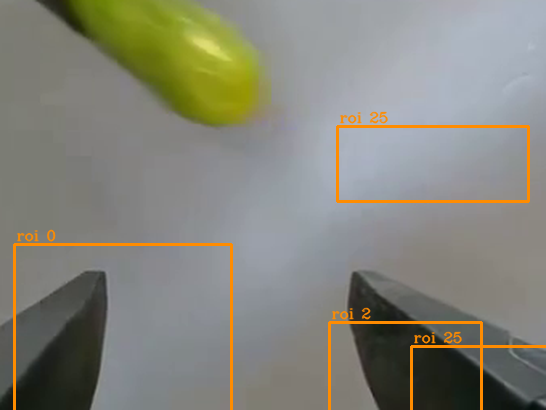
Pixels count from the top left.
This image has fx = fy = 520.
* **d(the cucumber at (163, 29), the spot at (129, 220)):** 0.123 meters
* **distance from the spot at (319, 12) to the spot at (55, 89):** 0.158 meters
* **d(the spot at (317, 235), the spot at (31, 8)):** 0.224 meters
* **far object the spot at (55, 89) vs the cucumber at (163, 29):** the spot at (55, 89)
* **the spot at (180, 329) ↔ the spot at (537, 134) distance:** 0.201 meters
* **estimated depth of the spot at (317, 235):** 0.271 meters
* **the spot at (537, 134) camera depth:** 0.271 meters
